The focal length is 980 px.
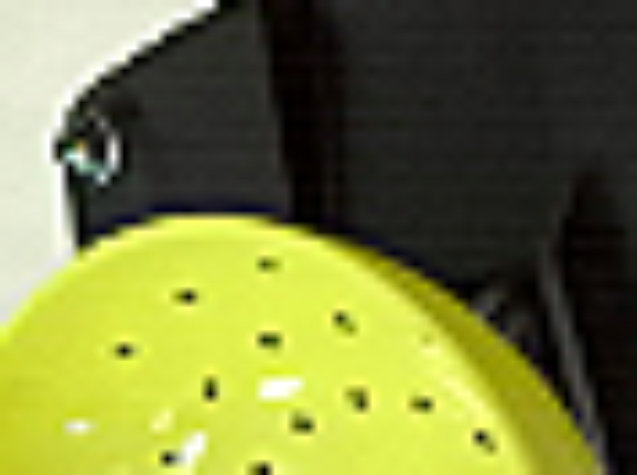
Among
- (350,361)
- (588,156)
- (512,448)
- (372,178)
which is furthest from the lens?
(372,178)

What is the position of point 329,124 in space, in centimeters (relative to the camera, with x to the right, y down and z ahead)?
(0.9, -7.4, 66.0)

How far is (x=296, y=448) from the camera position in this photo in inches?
6.81

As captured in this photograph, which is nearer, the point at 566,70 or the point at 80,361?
the point at 80,361

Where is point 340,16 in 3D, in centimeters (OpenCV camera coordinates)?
(1.7, -14.9, 67.7)

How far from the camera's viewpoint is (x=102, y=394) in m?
0.18

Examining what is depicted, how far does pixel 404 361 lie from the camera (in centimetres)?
15.9

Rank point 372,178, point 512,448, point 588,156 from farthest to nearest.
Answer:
1. point 372,178
2. point 588,156
3. point 512,448

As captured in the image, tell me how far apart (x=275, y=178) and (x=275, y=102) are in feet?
0.16

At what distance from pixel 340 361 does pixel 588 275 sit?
1.039 feet

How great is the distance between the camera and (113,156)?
2.453 ft

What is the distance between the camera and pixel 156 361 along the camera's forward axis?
17.4 centimetres

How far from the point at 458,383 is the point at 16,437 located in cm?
7.8

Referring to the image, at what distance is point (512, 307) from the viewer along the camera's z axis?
1.422ft

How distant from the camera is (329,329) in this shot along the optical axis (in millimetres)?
162

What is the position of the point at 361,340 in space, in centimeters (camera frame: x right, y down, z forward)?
(0.7, 1.7, 16.0)

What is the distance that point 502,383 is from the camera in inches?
5.57

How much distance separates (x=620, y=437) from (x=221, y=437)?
0.31 m

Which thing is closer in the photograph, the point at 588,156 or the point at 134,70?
the point at 588,156

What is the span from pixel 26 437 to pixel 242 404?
35 millimetres

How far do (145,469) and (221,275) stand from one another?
0.04 meters

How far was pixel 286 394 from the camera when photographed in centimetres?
17.2
